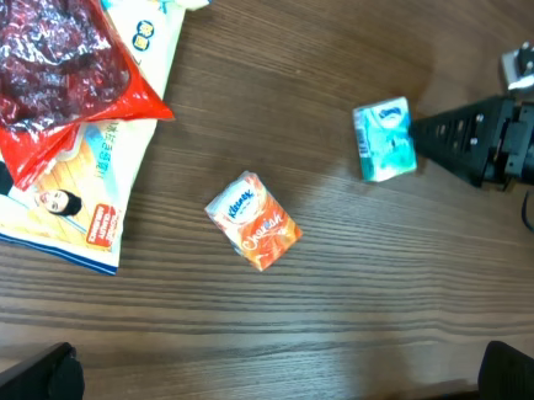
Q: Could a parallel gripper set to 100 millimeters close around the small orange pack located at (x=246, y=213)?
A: yep
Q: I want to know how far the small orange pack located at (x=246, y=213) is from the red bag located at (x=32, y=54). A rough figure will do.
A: Approximately 177 millimeters.
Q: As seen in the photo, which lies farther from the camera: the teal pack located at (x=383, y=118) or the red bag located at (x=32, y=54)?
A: My answer is the teal pack.
